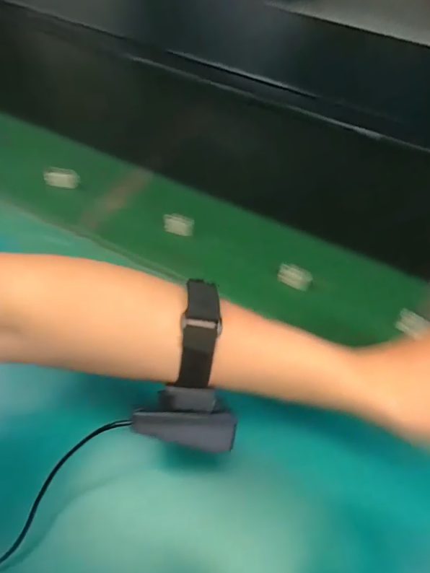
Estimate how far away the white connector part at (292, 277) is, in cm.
46.2
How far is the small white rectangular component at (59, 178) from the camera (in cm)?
54.4
